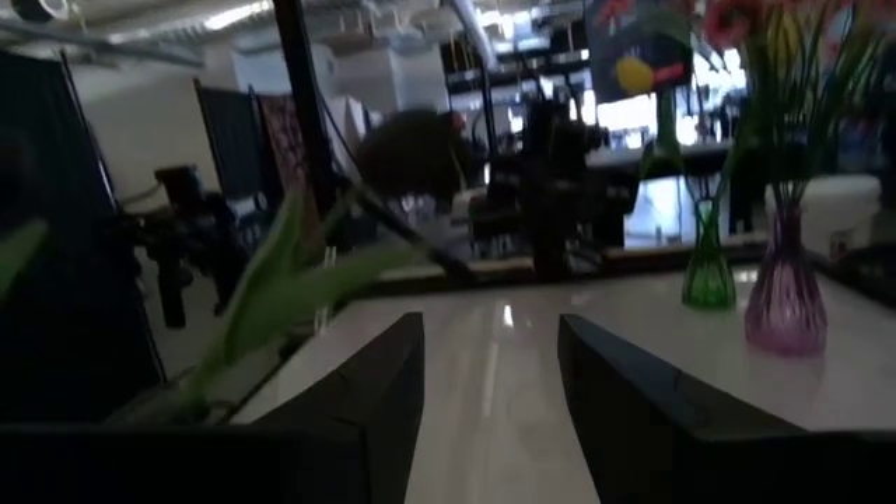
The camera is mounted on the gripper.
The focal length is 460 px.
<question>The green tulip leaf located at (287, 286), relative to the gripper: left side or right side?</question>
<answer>left</answer>
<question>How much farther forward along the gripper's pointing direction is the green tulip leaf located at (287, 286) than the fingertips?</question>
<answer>0.056 meters</answer>
